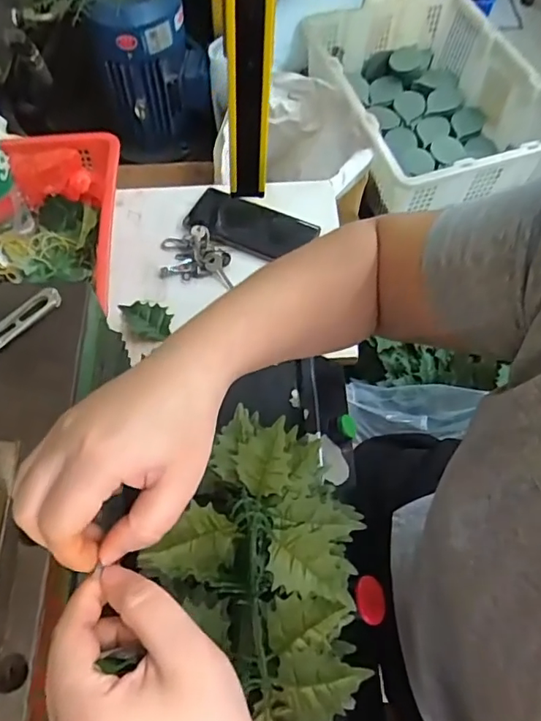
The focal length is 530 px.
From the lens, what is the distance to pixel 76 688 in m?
0.208

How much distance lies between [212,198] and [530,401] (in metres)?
0.549

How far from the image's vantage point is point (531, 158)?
36.07 inches

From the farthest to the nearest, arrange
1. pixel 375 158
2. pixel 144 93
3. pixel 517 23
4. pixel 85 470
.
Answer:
1. pixel 517 23
2. pixel 144 93
3. pixel 375 158
4. pixel 85 470

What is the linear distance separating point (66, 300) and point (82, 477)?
10.44 inches

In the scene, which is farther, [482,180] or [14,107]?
[14,107]

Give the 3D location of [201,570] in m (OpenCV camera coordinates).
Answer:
(-0.055, 0.167, 0.416)

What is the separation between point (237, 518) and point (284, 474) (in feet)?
0.202

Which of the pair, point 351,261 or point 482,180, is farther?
point 482,180

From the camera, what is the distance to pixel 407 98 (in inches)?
44.66

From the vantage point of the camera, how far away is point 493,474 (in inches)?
11.15

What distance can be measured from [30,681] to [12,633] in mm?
30

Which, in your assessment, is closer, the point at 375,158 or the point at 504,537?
the point at 504,537

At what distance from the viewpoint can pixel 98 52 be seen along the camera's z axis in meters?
1.061

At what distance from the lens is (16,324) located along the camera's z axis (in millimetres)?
432

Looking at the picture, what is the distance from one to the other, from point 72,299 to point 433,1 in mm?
1031

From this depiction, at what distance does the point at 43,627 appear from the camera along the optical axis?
1.082 feet

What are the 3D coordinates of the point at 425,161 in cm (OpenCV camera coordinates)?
(29.4, -37.8, 104.2)

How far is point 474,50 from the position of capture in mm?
1103

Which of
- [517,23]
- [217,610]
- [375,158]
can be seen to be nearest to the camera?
[217,610]

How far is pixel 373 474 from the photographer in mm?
609

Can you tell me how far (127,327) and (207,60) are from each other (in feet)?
2.487

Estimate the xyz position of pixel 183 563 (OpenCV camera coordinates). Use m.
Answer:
(-0.069, 0.161, 0.416)
